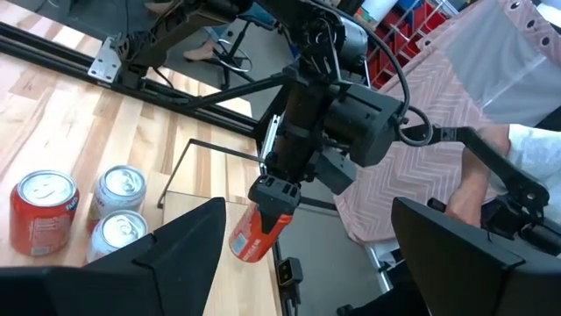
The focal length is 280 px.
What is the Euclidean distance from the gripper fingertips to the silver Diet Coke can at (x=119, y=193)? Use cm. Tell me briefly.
I estimate 37 cm.
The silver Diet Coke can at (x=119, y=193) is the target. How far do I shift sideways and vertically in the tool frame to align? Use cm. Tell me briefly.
Move 24 cm to the left and 12 cm down.
